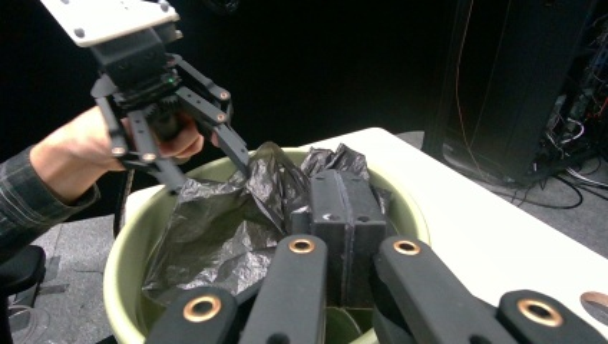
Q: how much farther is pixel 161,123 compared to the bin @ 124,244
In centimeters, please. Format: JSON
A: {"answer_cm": 5}
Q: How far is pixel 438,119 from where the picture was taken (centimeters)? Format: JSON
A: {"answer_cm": 164}
